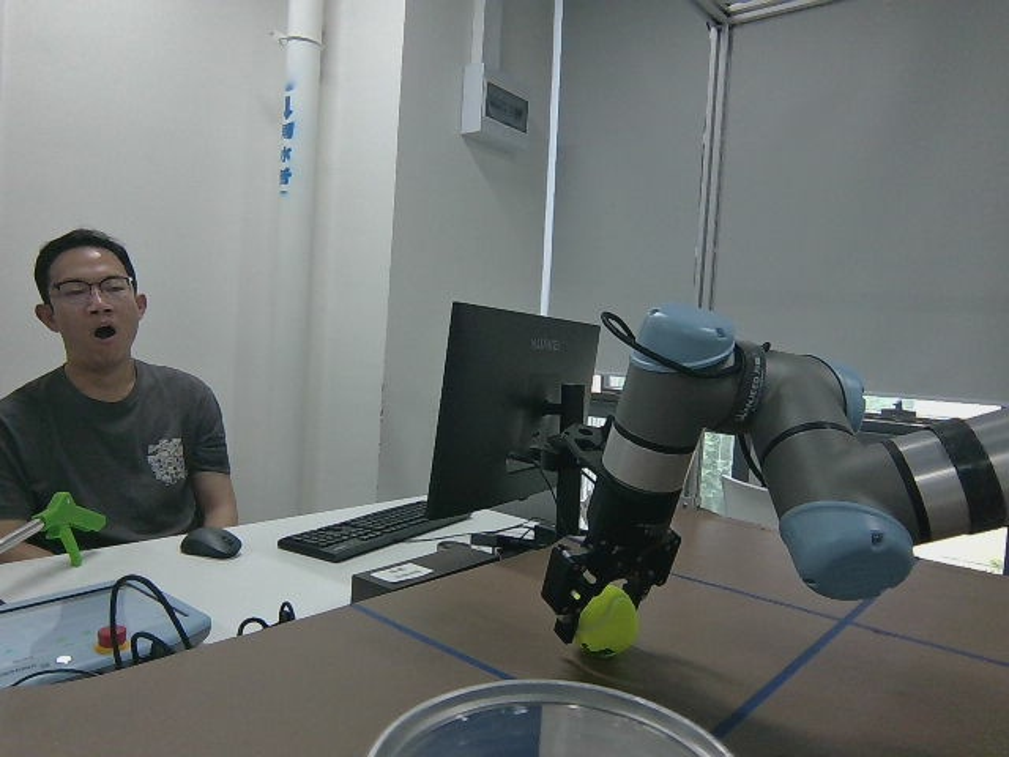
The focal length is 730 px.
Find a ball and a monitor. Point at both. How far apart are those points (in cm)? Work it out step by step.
Ball: pixel (607, 623), depth ≈ 67.7 cm
Monitor: pixel (516, 382), depth ≈ 119.9 cm
Difference across the image ≈ 23.5 cm
Depth difference = 119.9 - 67.7 = 52.2 cm
Distance = √(difference across the image² + depth difference²) = √(23.5² + 52.2²) = 57.2 cm
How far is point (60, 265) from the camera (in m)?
1.362
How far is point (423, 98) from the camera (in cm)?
248.1
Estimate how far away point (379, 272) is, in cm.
244.1
